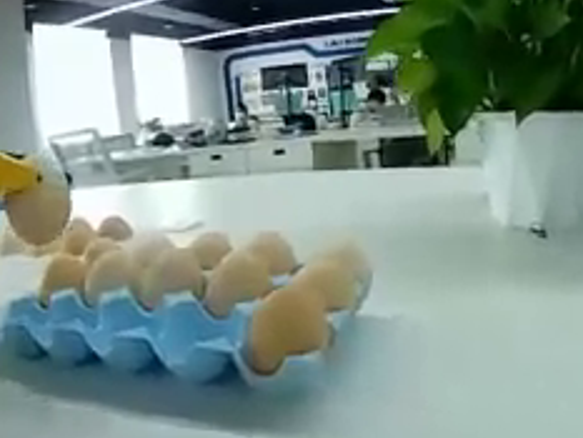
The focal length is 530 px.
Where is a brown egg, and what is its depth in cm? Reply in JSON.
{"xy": [238, 281], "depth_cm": 29.9}
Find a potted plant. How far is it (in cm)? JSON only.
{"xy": [511, 36], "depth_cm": 44.2}
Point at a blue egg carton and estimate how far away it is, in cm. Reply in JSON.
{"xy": [178, 354], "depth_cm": 25.9}
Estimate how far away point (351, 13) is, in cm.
543.2
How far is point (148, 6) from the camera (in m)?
5.227
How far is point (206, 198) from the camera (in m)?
0.975
